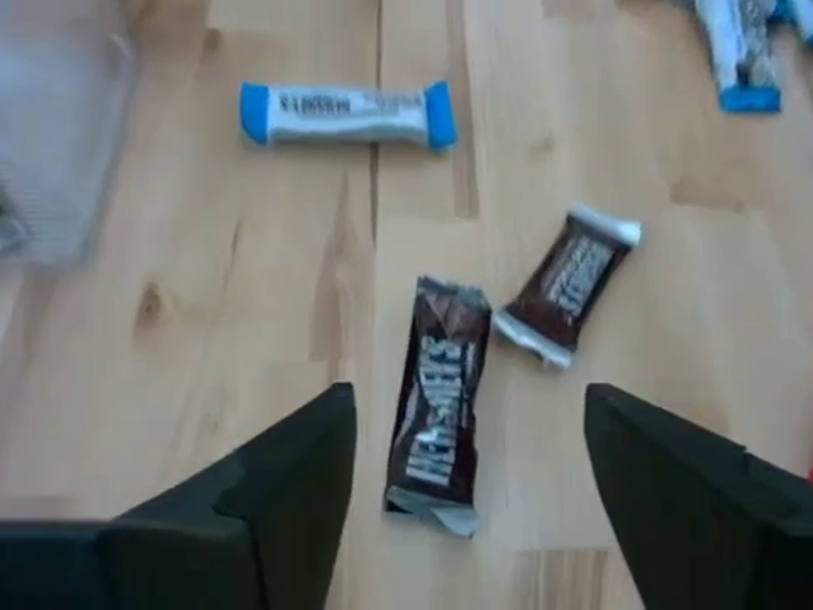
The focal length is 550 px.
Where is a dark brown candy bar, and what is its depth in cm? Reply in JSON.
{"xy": [431, 454], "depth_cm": 17.4}
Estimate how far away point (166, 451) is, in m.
0.180
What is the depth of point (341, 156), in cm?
24.0
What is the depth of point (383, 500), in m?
0.178
